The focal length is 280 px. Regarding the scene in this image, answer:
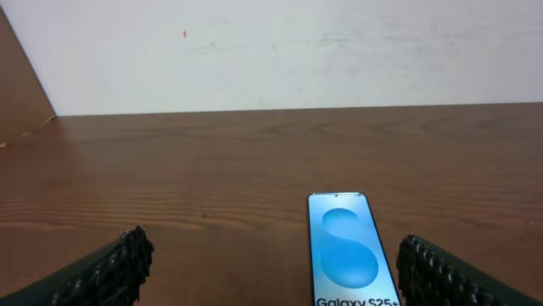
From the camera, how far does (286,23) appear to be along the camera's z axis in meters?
0.522

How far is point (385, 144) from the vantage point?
462mm

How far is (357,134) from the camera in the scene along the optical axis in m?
0.496

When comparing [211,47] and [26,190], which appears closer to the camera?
[26,190]

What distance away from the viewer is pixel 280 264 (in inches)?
10.93

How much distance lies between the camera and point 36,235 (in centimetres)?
32.9

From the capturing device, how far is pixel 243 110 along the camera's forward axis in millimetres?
617

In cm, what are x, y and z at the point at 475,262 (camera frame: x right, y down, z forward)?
(19.9, 10.7, 26.8)

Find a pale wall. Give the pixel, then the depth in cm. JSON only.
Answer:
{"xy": [280, 51], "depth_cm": 54.9}

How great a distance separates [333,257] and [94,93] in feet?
2.029

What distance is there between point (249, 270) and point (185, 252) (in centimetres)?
7.6

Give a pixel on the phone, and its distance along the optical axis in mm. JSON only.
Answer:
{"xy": [348, 246], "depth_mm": 281}

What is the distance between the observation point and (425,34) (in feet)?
1.711

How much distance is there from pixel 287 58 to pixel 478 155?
373 mm

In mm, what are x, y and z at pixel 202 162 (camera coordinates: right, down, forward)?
(-115, 15, 445)

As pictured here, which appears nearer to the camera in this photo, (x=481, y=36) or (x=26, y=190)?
(x=26, y=190)

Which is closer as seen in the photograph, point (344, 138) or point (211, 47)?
point (344, 138)

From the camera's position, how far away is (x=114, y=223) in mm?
337

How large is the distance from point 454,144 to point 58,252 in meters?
0.571
